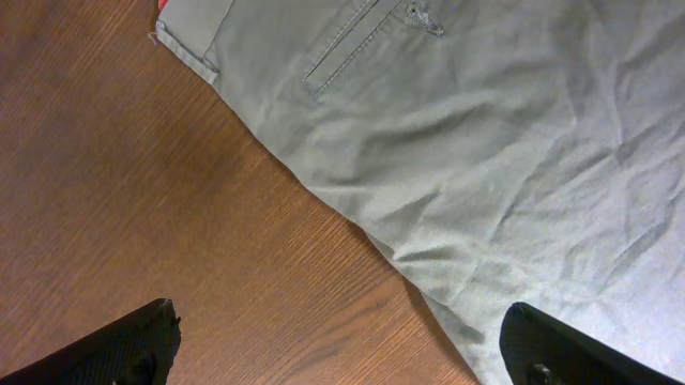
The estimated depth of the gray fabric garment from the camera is 21 cm.
